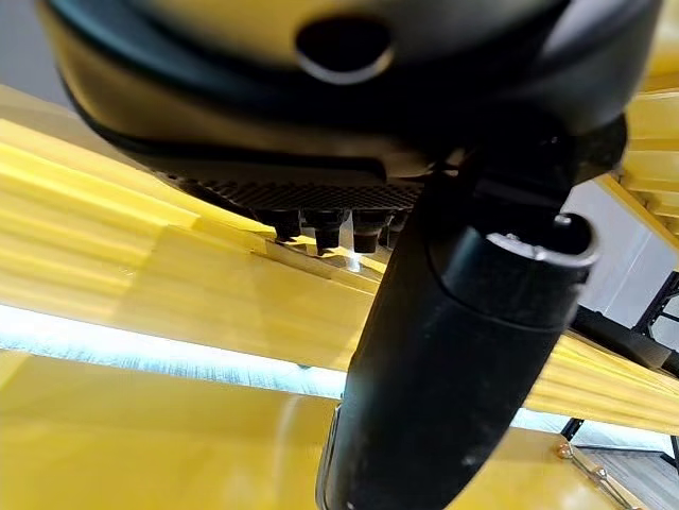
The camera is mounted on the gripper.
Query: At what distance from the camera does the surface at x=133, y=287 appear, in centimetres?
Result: ~11.1 centimetres
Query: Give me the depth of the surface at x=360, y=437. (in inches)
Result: ~3.1 inches
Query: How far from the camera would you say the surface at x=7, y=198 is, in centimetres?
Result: ~9.0 centimetres
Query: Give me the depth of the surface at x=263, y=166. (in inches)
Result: ~2.4 inches
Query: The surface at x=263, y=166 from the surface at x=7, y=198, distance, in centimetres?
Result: ~8.7 centimetres
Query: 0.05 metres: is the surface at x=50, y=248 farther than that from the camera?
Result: yes
